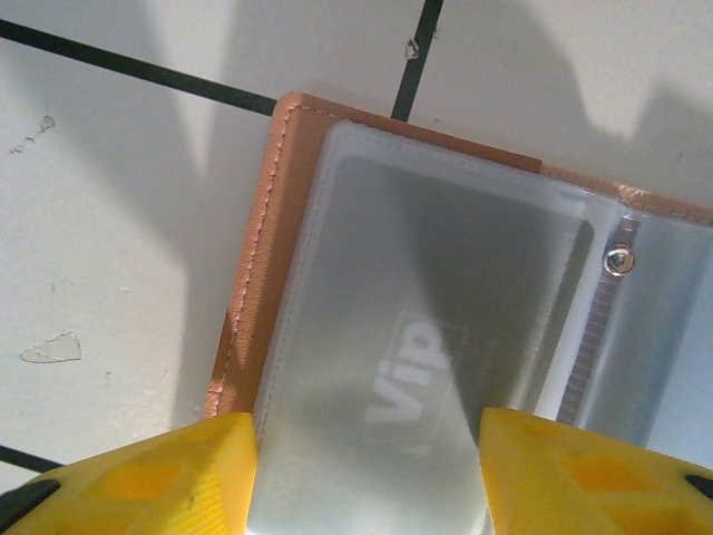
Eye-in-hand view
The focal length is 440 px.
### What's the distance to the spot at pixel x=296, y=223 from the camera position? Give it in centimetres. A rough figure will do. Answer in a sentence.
The camera is separated from the spot at pixel x=296, y=223 by 10 cm.

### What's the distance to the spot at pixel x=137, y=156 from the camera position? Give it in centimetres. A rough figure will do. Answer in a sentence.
The camera is separated from the spot at pixel x=137, y=156 by 10 cm.

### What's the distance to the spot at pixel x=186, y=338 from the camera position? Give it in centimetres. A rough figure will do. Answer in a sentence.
The camera is separated from the spot at pixel x=186, y=338 by 11 cm.

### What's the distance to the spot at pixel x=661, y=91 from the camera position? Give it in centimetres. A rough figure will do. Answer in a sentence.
The camera is separated from the spot at pixel x=661, y=91 by 10 cm.

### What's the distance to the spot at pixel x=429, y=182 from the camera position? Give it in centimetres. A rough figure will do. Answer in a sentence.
The camera is separated from the spot at pixel x=429, y=182 by 10 cm.

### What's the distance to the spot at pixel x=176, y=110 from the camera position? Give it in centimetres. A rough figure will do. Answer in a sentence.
The camera is separated from the spot at pixel x=176, y=110 by 10 cm.

